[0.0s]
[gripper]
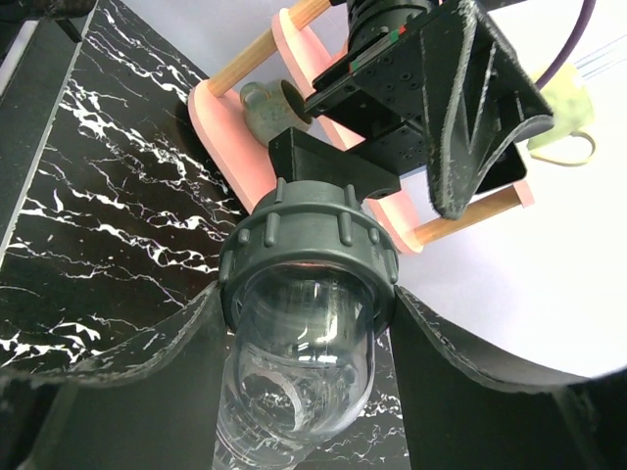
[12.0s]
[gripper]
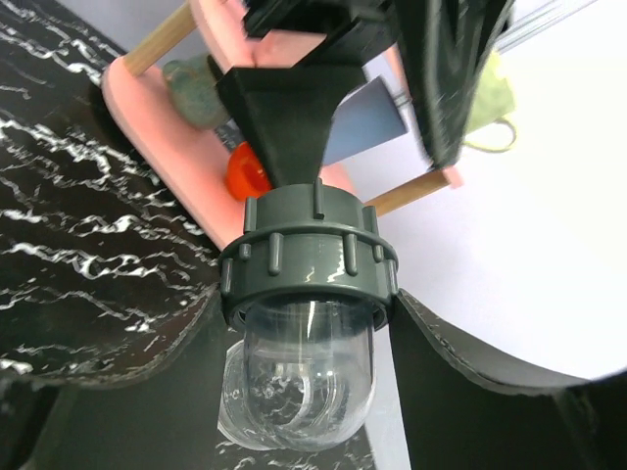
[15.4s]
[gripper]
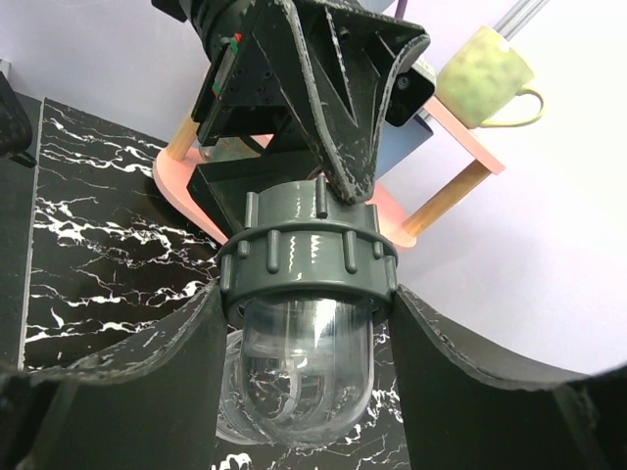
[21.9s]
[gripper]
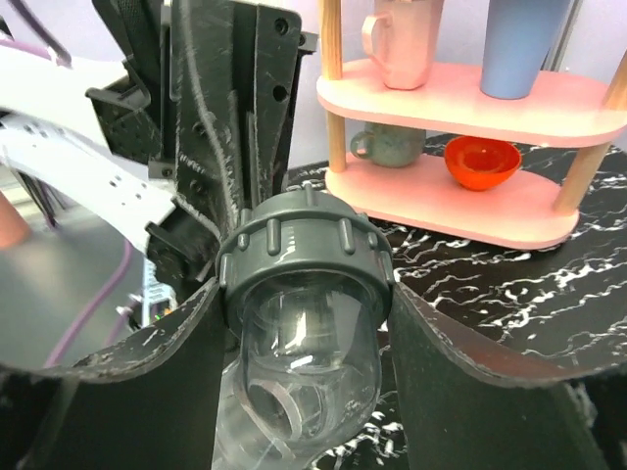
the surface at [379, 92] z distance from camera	51.8 cm.
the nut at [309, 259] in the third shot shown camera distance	11.7 cm.
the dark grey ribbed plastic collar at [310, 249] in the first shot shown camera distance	11.7 cm.
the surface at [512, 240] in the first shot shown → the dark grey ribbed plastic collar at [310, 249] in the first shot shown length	74.8 cm.
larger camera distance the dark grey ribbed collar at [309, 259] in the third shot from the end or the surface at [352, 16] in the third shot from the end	The surface at [352, 16] in the third shot from the end.
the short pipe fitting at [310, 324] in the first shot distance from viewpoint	11.8 cm.
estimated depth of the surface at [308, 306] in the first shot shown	11.9 cm.
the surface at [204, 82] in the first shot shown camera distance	58.4 cm.
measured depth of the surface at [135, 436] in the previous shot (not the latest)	6.9 cm.
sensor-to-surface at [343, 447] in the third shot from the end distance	66.7 cm.
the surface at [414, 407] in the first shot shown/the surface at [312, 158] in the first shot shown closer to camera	The surface at [414, 407] in the first shot shown.
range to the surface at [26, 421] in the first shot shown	4.7 cm.
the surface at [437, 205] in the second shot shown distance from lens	81.1 cm.
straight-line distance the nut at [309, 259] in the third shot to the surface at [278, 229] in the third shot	1.4 cm.
